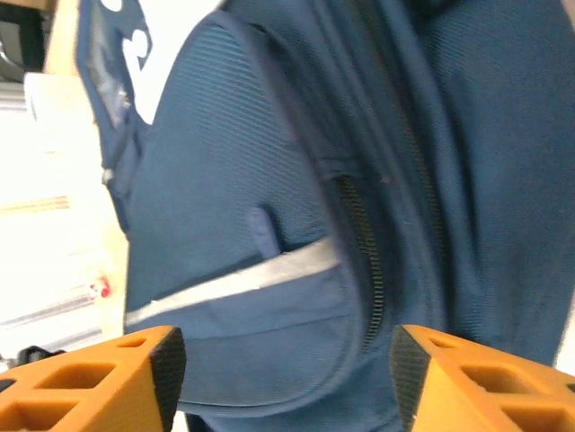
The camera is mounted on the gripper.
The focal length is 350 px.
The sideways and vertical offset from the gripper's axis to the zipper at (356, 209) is 2 centimetres right and 2 centimetres up.
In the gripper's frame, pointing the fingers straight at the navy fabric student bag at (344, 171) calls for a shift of 2 centimetres right and 3 centimetres up.
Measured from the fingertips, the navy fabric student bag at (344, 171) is 6 centimetres away.
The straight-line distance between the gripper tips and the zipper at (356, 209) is 5 centimetres.
